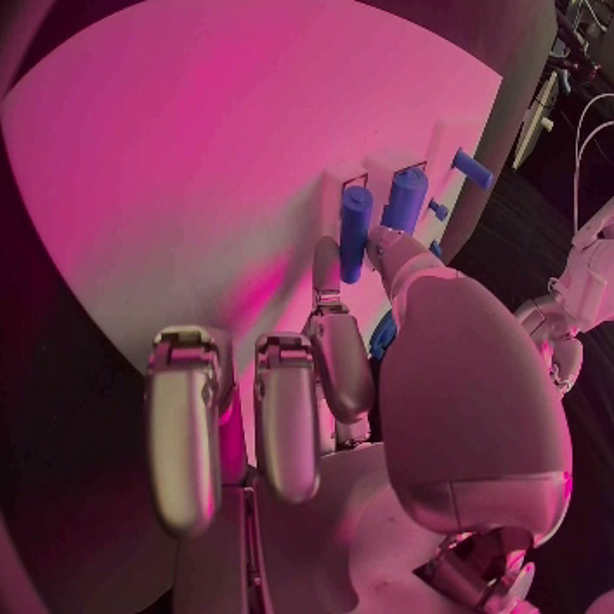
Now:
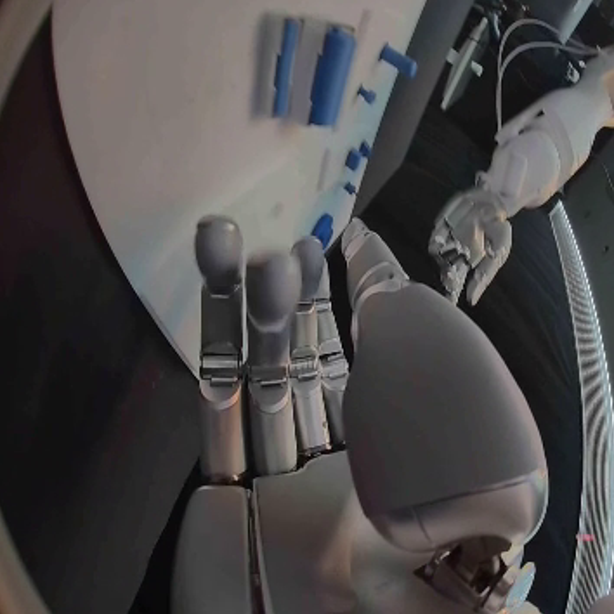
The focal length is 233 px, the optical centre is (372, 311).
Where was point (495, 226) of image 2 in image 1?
[565, 345]
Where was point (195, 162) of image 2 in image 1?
[254, 327]
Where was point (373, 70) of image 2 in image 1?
[445, 180]
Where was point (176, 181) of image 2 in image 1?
[235, 346]
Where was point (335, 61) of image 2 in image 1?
[401, 212]
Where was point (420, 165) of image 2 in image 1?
[492, 228]
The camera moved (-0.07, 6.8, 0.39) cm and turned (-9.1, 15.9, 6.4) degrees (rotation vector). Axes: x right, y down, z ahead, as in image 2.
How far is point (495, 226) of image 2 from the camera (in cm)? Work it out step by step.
Match in image 1: (565, 345)
Lens distortion: too large to triangulate
Estimated depth: about 31.4 cm
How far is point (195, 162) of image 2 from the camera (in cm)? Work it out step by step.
Match in image 1: (254, 327)
Lens distortion: too large to triangulate
Estimated depth: about 10.1 cm
